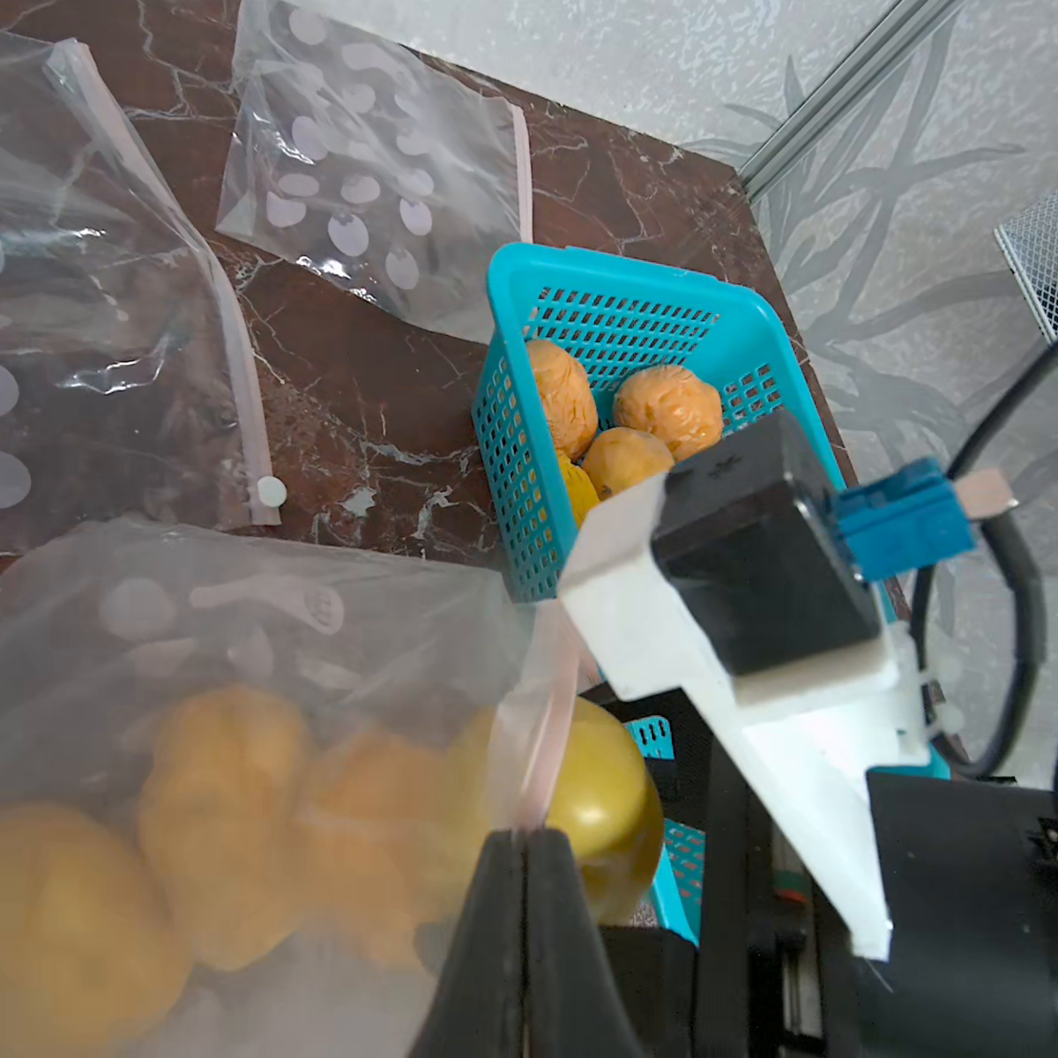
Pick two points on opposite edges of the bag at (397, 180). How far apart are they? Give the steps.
Actual span: about 22.2 cm
Opposite edges: (239, 117), (530, 234)
Span in pixels = sqrt((530 - 239)^2 + (234 - 117)^2) = 314 px
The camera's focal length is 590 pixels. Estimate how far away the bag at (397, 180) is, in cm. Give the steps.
Distance from the camera = focal length * actual span / span in pixels = 590 * 22.2 / 314 = 41.7 cm
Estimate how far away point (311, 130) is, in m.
0.385
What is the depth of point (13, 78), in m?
0.291
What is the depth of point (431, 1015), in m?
0.062
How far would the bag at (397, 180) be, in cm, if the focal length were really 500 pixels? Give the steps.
Distance from the camera = focal length * actual span / span in pixels = 500 * 22.2 / 314 = 35.4 cm
